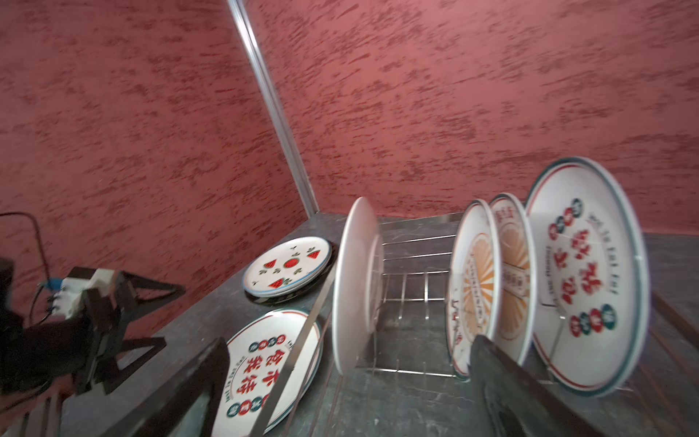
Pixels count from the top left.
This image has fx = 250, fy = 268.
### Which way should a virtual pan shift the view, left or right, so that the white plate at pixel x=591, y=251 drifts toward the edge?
Left

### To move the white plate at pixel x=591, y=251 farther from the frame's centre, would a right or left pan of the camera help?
Left

